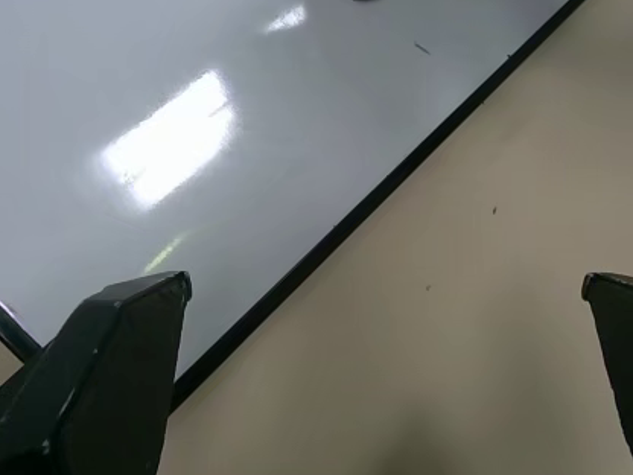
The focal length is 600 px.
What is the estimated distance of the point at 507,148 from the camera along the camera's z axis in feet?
0.609

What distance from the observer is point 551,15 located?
0.673 ft

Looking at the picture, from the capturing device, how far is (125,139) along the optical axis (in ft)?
0.455

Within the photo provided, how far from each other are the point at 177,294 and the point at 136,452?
0.029 meters

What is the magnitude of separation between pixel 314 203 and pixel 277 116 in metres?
0.024

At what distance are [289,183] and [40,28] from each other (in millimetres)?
67

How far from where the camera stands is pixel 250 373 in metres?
0.147

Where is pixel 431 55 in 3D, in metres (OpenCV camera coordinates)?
(0.035, -0.055, 0.179)

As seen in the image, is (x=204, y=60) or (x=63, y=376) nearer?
(x=63, y=376)

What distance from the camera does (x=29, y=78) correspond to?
0.132 metres

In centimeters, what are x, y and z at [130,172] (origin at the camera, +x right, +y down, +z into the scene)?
(-4.2, -1.5, 13.8)

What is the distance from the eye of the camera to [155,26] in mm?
146

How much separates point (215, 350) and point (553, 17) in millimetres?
162

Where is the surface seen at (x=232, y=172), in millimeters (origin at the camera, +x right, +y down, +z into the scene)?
(-21, -16, 148)

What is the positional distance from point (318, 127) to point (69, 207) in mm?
65

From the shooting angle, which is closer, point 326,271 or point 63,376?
point 63,376

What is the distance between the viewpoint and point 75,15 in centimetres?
13.8

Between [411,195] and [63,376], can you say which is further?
[411,195]

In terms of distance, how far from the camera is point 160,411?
0.088 metres

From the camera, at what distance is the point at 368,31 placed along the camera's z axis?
0.559 feet

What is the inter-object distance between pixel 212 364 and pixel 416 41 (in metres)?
0.110
